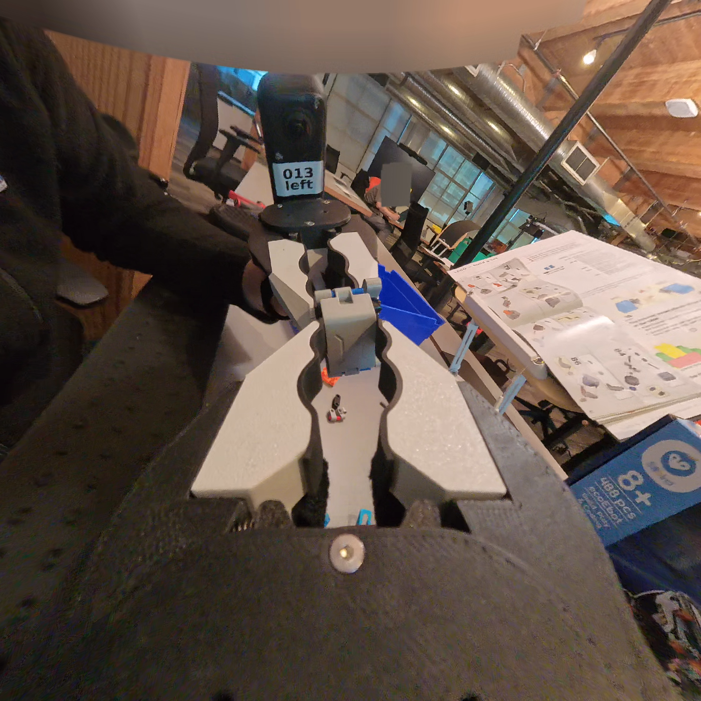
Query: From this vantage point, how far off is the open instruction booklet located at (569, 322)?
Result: Seen from the camera, the open instruction booklet located at (569, 322) lies at a depth of 43 centimeters.
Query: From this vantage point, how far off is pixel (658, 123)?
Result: Seen from the camera, pixel (658, 123) lies at a depth of 391 centimeters.
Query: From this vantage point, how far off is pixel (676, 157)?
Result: Seen from the camera, pixel (676, 157) lies at a depth of 389 centimeters.
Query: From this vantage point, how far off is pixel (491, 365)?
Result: Seen from the camera, pixel (491, 365) lies at a depth of 269 centimeters.
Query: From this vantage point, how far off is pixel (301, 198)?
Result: Seen from the camera, pixel (301, 198) lies at a depth of 26 centimeters.
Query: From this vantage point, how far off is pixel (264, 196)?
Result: Seen from the camera, pixel (264, 196) lies at a depth of 111 centimeters.
